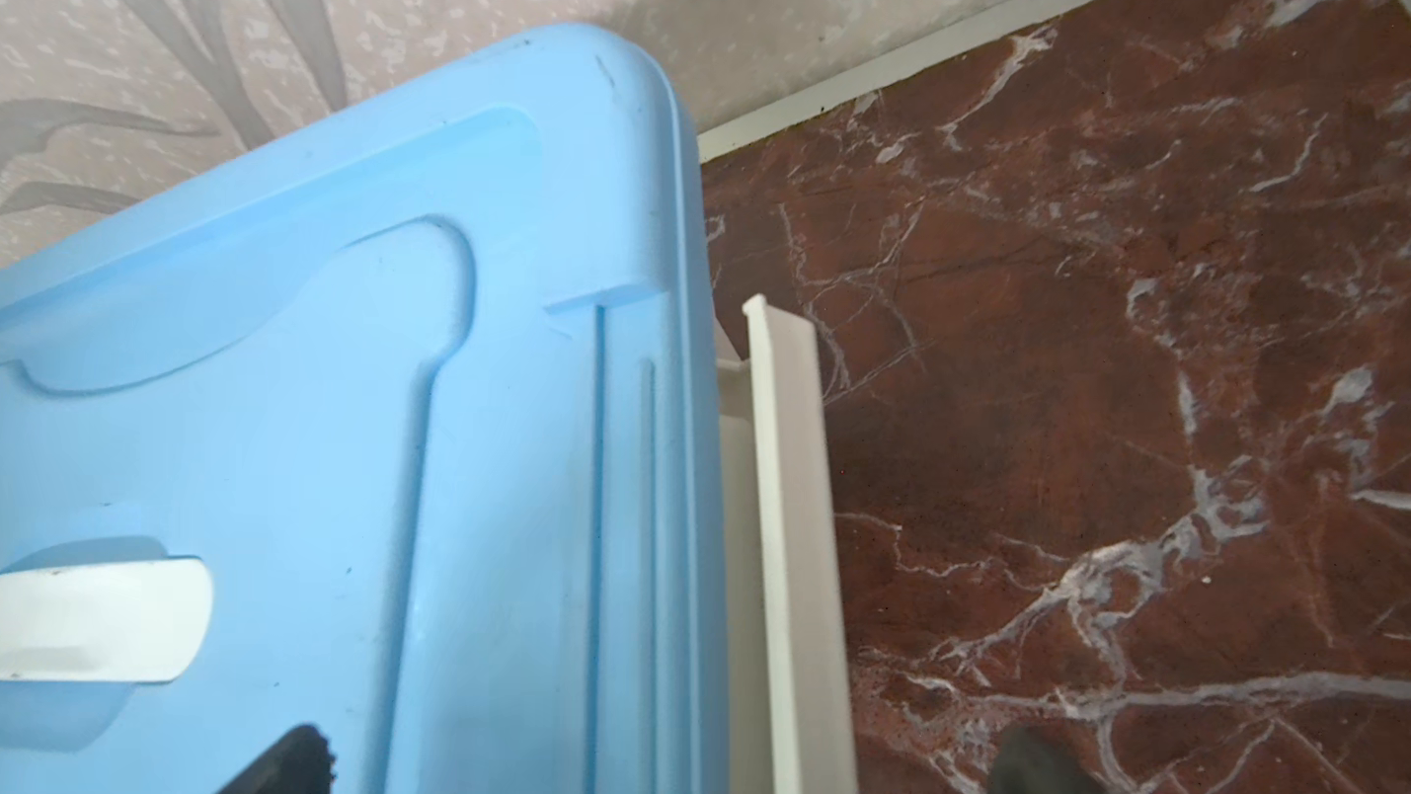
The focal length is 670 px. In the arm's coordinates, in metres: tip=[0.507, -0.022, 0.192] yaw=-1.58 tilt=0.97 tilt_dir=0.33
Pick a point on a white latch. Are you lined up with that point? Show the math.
White latch: at (798, 600)
Going straight down, the gripper lands at: (650, 757)
Gap right in the image ≈ 0.021 m
Gap up in the image ≈ 0.020 m
Image right, in the arm's axes = (cos(yaw), sin(yaw)) = (cos(-1.58), sin(-1.58)) = (-0.009, -1.000)
Image up, in the arm's axes = (-sin(yaw), cos(yaw)) = (1.000, -0.009)
Move = gap right × image right + gap up × image up = 0.021 × (-0.009, -1.000) + 0.020 × (1.000, -0.009) = (0.020, -0.021) m
Goal = tip + move = (0.507, -0.022) + (0.020, -0.021) = (0.527, -0.043) m
Distance to move = √(0.020² + (-0.021)²) = 0.029 m
Lined up (within 0.02 m)? 0.029 ≥ 0.02, so no
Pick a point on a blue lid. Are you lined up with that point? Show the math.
Blue lid: at (346, 395)
Going straight down, the gripper lands at: (650, 757)
Gap right in the image ≈ -0.071 m
Gap up in the image ≈ 0.064 m
Image right, in the arm's axes = (cos(yaw), sin(yaw)) = (cos(-1.58), sin(-1.58)) = (-0.009, -1.000)
Image up, in the arm's axes = (-sin(yaw), cos(yaw)) = (1.000, -0.009)
Move = gap right × image right + gap up × image up = -0.071 × (-0.009, -1.000) + 0.064 × (1.000, -0.009) = (0.065, 0.070) m
Goal = tip + move = (0.507, -0.022) + (0.065, 0.070) = (0.572, 0.048) m
Distance to move = √(0.065² + 0.070²) = 0.096 m
Lined up (within 0.02 m)? 0.096 ≥ 0.02, so no
